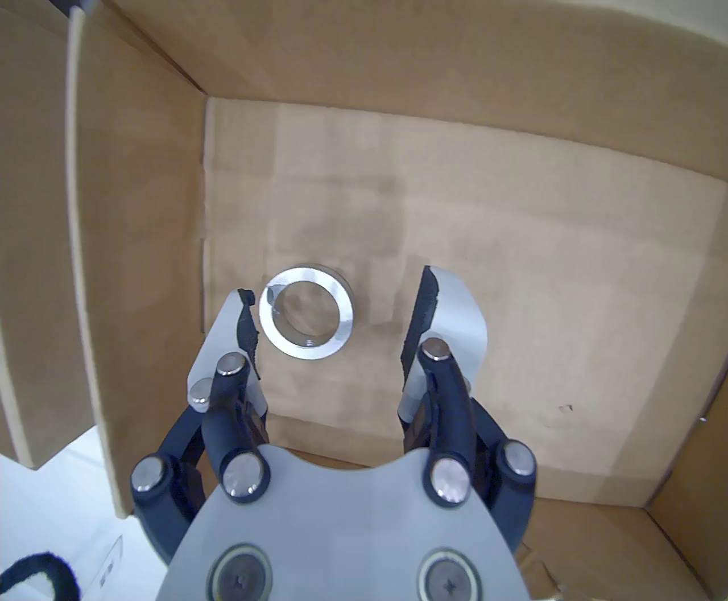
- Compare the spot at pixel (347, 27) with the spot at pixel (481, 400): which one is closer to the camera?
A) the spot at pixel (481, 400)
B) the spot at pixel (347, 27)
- B) the spot at pixel (347, 27)
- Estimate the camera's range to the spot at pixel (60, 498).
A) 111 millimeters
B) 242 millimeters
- B) 242 millimeters
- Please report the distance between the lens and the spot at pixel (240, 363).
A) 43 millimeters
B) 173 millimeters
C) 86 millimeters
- C) 86 millimeters
